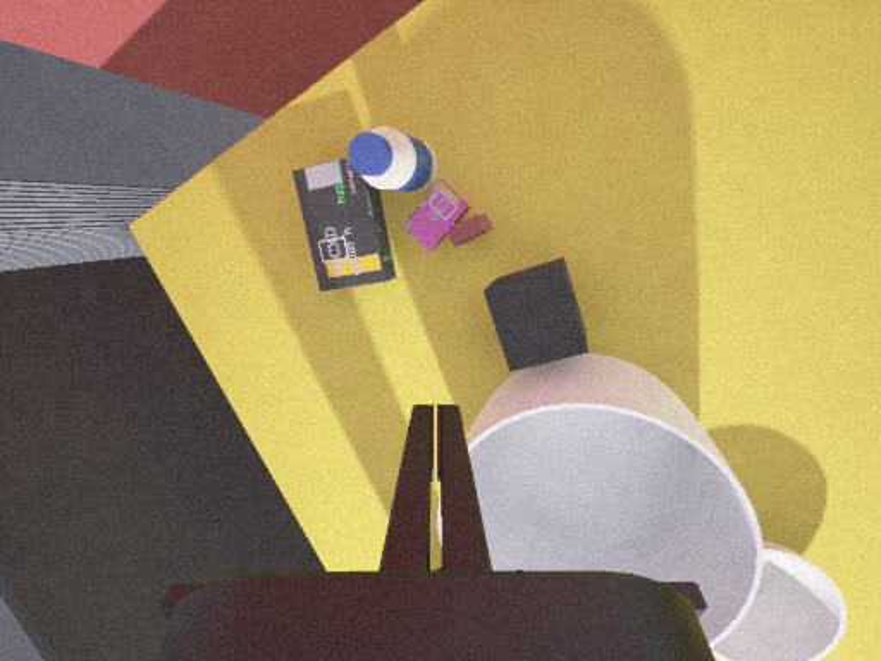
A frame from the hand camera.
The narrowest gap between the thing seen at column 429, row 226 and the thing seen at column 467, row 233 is 0.5 centimetres.
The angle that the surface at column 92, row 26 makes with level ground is 90°.
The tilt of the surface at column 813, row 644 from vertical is 16°.
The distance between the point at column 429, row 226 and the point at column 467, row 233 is 5.7 centimetres.
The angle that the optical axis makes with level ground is 69°.
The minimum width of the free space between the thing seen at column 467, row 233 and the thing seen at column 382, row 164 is 4.9 centimetres.
